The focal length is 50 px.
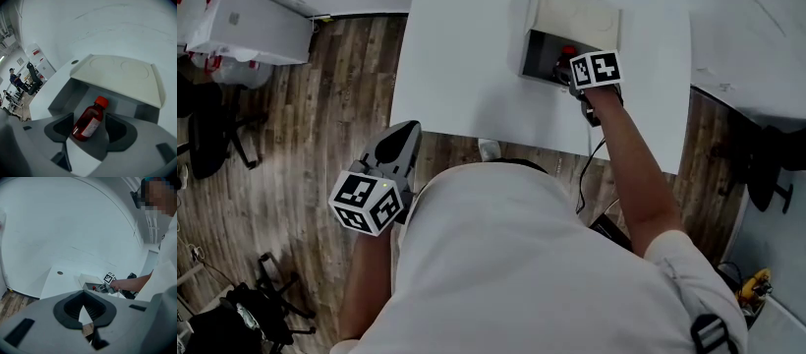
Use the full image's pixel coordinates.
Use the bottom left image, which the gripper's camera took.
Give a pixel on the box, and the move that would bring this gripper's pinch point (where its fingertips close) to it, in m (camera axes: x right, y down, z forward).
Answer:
[91, 282], offset (0.034, 0.109, 0.370)

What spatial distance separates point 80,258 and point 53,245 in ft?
1.137

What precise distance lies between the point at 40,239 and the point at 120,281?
80.9cm

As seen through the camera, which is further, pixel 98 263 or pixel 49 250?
pixel 98 263

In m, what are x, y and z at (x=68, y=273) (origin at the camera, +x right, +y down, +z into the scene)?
(-0.229, 0.091, 0.570)

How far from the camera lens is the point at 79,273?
0.701m

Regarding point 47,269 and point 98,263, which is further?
point 98,263

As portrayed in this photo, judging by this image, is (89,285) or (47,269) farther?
(47,269)

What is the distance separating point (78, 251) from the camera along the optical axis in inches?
24.03

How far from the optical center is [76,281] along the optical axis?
50.0cm

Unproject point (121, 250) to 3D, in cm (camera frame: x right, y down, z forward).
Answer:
(66.2, -28.9, 94.7)

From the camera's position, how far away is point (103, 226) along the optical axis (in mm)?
620

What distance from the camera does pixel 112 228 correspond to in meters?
0.693

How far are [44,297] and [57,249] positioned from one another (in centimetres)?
47.6

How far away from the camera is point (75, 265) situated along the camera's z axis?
2.168 feet

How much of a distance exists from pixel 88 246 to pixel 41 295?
25.93 inches

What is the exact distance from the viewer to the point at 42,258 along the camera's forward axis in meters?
0.443

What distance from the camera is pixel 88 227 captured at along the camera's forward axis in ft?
1.815
